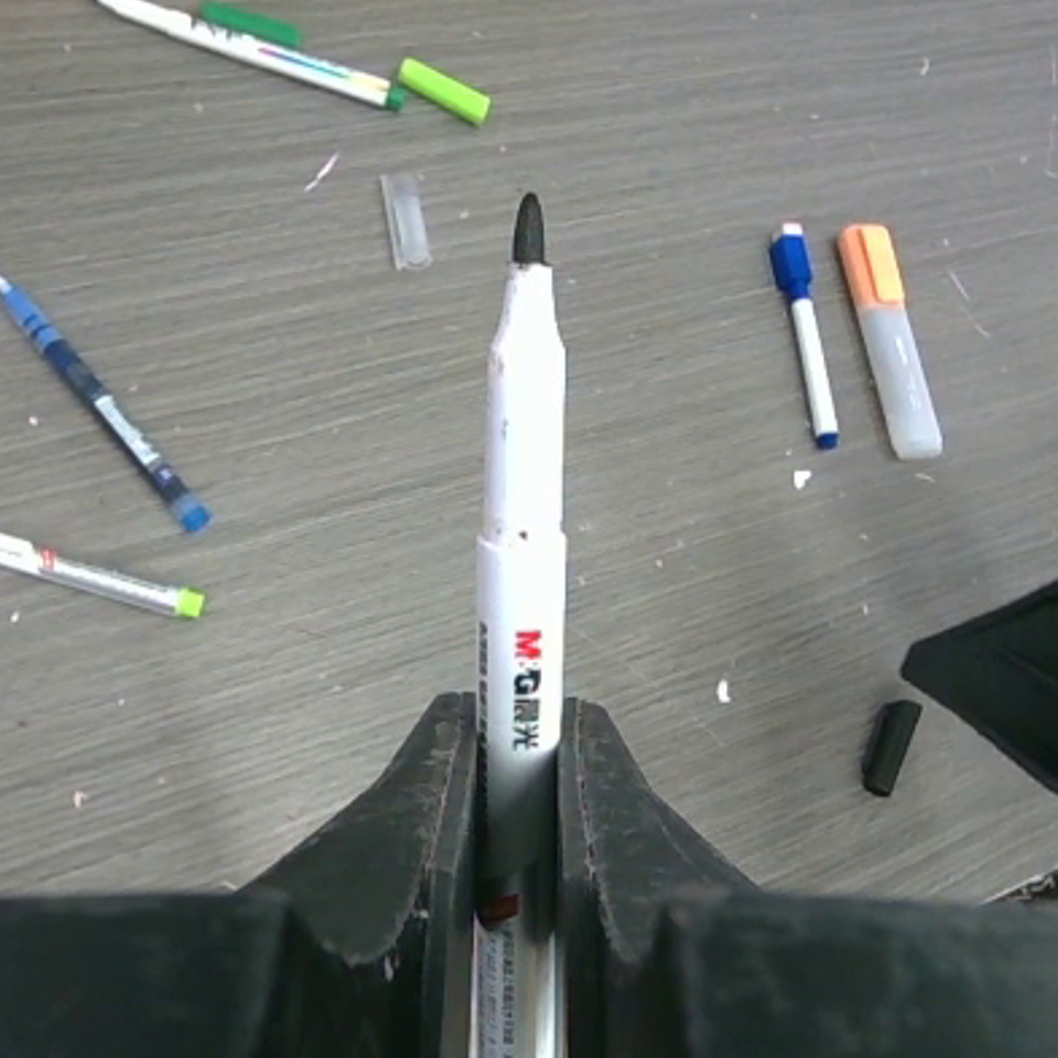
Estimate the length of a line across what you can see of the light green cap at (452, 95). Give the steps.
True span ~ 4.2 cm
Endpoints: (399, 69), (486, 112)
Apparent span = sqrt((486 - 399)**2 + (112 - 69)**2) = 97 px
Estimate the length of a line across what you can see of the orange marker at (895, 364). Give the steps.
True span ~ 11.7 cm
Endpoints: (859, 224), (920, 459)
Apparent span = sqrt((920 - 859)**2 + (459 - 224)**2) = 243 px
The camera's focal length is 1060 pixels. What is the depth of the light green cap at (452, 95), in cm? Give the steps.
Distance from the camera = focal length * true span / apparent span = 1060 * 4.2 / 97 = 45.9 cm
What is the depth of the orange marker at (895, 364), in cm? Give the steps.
Distance from the camera = focal length * true span / apparent span = 1060 * 11.7 / 243 = 51.0 cm
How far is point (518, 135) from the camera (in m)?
0.472
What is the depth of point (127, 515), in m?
0.373
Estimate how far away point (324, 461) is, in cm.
40.0
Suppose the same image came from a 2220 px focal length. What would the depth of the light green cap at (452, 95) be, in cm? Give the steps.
Distance from the camera = focal length * true span / apparent span = 2220 * 4.2 / 97 = 96.1 cm
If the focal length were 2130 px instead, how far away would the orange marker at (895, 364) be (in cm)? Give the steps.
Distance from the camera = focal length * true span / apparent span = 2130 * 11.7 / 243 = 102.6 cm
